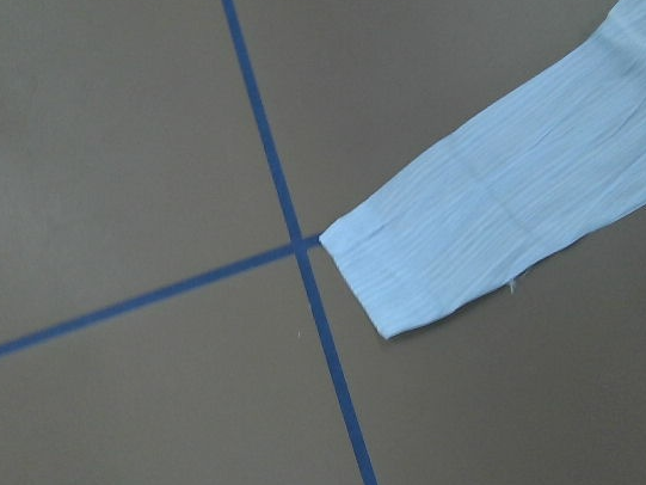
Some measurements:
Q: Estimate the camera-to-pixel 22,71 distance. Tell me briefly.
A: The estimated depth of pixel 22,71 from the camera is 53.3 cm.
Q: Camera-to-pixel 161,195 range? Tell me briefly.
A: The range from the camera to pixel 161,195 is 48.8 cm.
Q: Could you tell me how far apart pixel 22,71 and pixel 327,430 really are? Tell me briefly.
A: The vector from pixel 22,71 to pixel 327,430 has a length of 43.3 cm.
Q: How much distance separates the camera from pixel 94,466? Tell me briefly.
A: The depth of pixel 94,466 is 44.8 cm.
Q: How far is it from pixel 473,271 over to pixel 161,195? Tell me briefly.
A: The distance from pixel 473,271 to pixel 161,195 is 27.1 cm.
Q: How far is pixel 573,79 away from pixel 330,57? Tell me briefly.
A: The 3D distance between pixel 573,79 and pixel 330,57 comes to 20.4 cm.
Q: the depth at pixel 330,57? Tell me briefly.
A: The camera sees pixel 330,57 at a depth of 49.0 cm.
